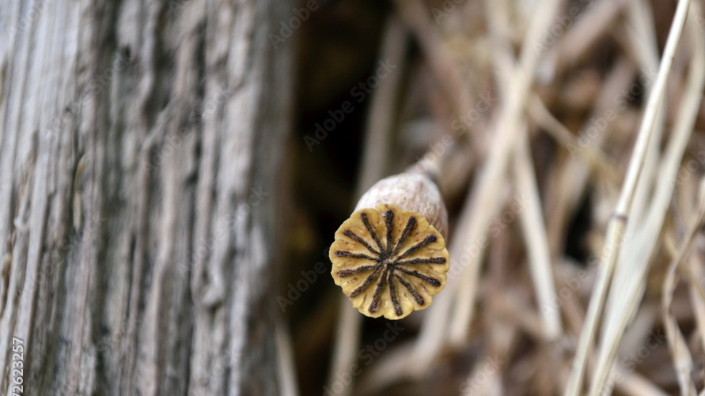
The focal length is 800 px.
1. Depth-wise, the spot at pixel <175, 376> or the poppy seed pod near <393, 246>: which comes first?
poppy seed pod near <393, 246>
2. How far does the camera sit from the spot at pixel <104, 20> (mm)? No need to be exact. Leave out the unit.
102
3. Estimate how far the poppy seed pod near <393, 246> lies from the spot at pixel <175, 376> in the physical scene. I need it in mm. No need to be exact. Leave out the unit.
38
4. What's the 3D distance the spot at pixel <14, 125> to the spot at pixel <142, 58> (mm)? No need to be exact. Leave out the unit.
18
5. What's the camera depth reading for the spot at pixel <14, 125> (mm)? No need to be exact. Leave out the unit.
98
